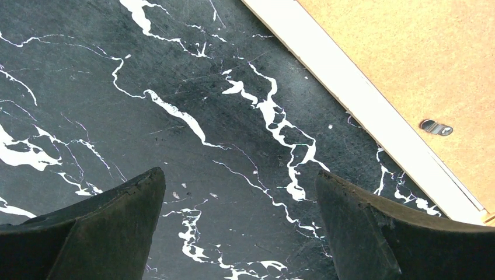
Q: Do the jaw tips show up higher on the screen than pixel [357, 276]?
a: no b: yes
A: b
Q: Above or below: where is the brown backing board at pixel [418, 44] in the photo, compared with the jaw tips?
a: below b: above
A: b
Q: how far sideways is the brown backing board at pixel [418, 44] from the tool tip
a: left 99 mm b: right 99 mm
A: b
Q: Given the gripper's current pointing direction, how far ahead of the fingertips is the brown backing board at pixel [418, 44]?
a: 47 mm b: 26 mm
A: a
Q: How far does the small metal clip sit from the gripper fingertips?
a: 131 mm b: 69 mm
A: a
